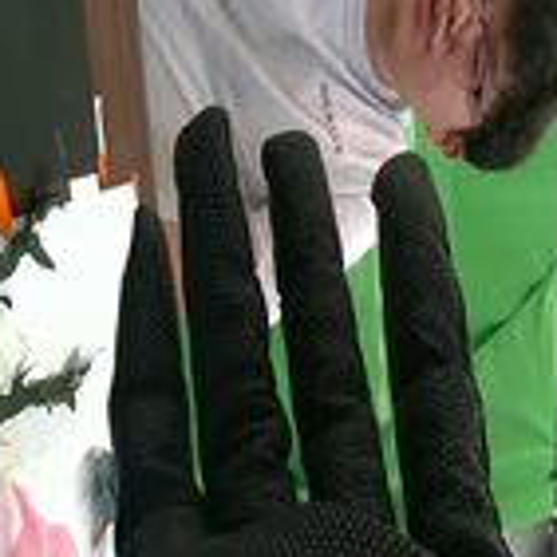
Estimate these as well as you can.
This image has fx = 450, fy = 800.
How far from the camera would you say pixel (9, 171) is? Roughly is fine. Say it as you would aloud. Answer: Twenty-three centimetres.
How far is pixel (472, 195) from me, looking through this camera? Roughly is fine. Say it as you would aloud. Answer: One hundred thirty centimetres.
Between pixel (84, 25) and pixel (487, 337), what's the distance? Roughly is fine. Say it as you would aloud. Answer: One hundred twenty-nine centimetres.
